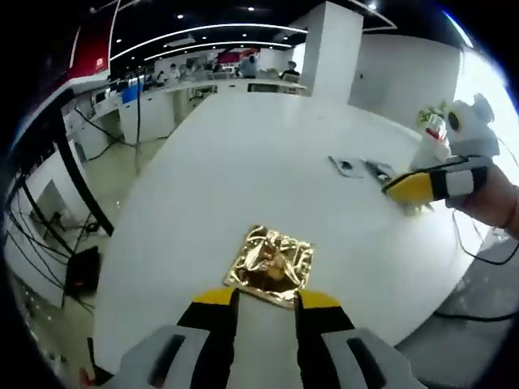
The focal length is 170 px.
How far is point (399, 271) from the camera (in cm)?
13.7
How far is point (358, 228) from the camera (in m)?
0.176
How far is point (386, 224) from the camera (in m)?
0.184
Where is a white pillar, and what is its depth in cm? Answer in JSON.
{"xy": [319, 79], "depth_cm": 192.9}
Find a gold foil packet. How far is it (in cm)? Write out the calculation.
Position in the image: (271, 267)
Edge pixels: (239, 253), (307, 279)
Apparent size = √((307 - 239)² + (279 - 253)²) = 73 px
Actual size ≈ 6.2 cm
Depth = focal length × actual size / apparent size = 170 × 6.2 / 73 = 14.4 cm
